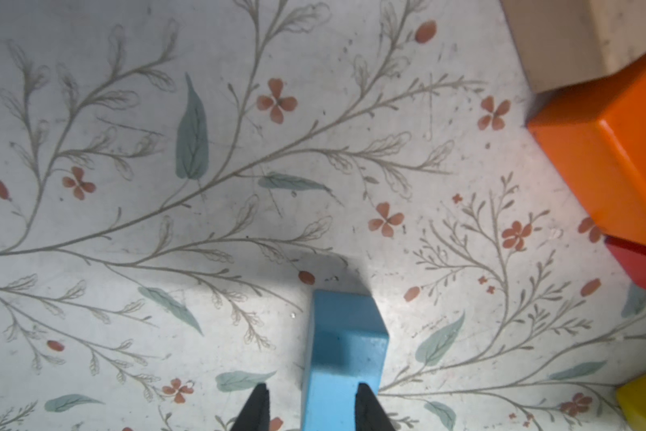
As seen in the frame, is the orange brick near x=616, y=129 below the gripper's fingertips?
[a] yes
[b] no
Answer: b
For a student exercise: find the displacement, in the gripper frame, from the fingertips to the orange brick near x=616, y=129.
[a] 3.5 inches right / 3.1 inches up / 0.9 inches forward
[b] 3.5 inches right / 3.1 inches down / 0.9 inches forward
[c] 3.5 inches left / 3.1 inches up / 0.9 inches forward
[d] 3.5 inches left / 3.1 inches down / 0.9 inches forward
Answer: a
